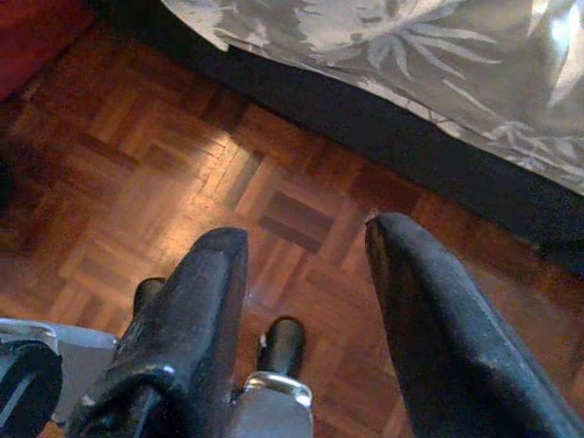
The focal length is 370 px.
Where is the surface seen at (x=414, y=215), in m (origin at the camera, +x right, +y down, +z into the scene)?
(0.241, -0.003, 0.690)

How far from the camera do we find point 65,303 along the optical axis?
26.04 inches

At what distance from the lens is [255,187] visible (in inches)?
27.23

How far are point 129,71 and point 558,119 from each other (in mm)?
703

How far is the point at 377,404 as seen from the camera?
2.147 feet

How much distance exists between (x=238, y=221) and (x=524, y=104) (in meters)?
0.476

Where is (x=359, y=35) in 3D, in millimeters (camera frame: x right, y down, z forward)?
(75, -192, 380)

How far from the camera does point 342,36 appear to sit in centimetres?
39.2

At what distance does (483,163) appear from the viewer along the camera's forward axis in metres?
0.490

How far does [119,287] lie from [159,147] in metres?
0.269

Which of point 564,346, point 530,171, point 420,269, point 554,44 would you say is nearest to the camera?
point 420,269

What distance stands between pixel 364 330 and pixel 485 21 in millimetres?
518

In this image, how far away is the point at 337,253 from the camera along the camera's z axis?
2.240 ft

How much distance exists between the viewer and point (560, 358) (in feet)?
2.178

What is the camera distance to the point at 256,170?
27.37 inches

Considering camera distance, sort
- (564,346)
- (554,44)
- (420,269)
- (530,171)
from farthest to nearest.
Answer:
(564,346), (530,171), (554,44), (420,269)

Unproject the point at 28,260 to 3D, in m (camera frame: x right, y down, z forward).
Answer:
(-0.472, 0.078, 0.669)

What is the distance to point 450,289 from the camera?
6.3 cm

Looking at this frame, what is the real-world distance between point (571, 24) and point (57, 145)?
780 millimetres

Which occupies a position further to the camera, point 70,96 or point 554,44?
point 70,96

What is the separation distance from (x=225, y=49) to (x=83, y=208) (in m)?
0.402

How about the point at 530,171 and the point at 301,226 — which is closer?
the point at 530,171

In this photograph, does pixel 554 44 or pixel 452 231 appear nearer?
pixel 554 44
